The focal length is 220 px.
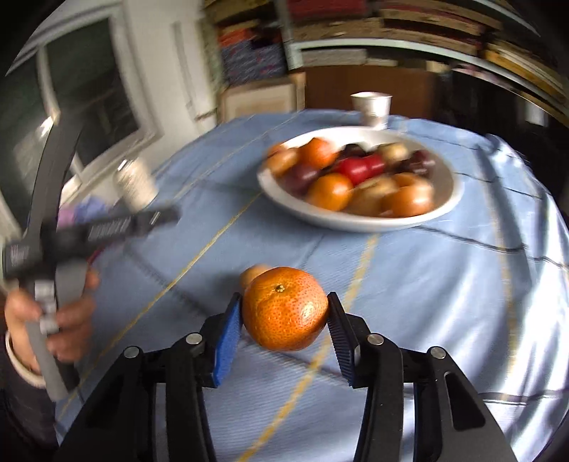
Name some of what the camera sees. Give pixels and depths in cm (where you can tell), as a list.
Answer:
- orange tangerine (285, 308): 10.1 cm
- small pale fruit (253, 275)

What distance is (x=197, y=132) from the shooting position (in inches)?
53.62

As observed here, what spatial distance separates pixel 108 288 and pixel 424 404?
0.324 m

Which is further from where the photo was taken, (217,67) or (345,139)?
(217,67)

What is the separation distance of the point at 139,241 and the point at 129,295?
99mm

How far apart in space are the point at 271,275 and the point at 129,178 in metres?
0.337

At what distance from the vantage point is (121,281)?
8.57 inches

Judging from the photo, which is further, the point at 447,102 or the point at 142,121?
the point at 142,121

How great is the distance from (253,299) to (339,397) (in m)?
0.089

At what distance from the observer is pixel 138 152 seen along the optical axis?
41.34 inches

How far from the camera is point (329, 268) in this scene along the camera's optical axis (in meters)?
0.188

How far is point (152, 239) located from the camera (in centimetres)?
26.6

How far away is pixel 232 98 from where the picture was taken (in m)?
1.282

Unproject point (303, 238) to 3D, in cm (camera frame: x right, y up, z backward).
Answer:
(1.7, 0.4, -21.8)

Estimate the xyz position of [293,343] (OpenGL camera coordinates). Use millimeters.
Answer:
(4, -50, -100)

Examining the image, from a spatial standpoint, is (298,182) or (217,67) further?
(217,67)

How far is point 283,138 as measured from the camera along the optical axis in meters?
0.437

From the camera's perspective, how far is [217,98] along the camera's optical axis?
1.344 m
